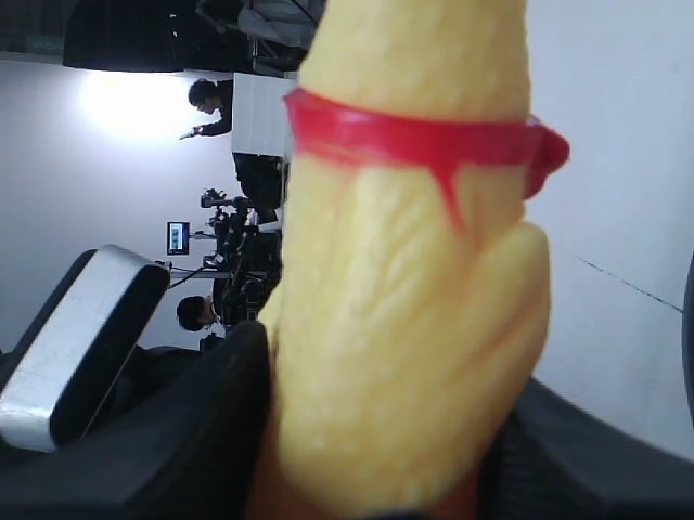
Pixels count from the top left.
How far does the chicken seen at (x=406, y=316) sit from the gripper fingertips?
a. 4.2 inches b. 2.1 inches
b
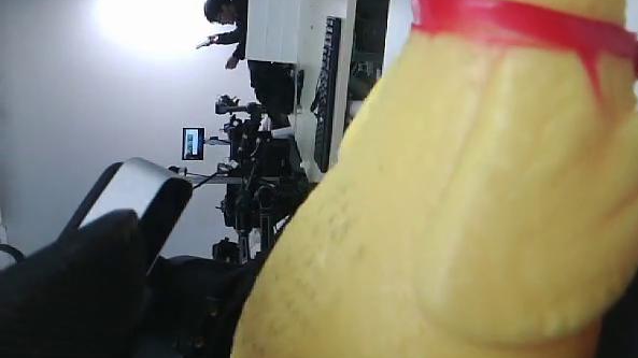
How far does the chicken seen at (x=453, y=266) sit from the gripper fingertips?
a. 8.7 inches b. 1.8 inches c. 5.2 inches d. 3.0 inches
b
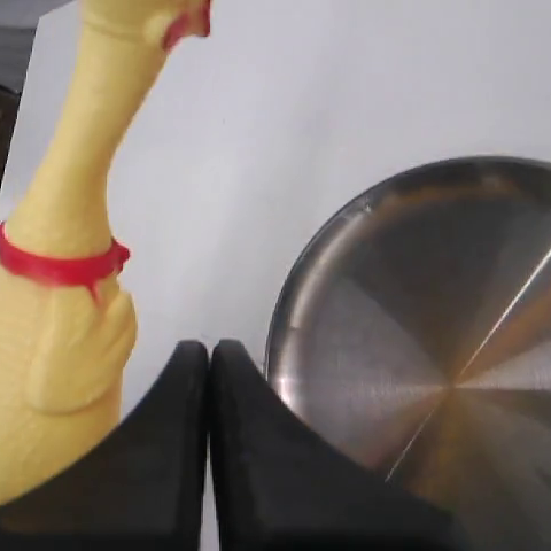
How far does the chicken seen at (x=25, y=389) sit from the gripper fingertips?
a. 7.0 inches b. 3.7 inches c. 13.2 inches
a
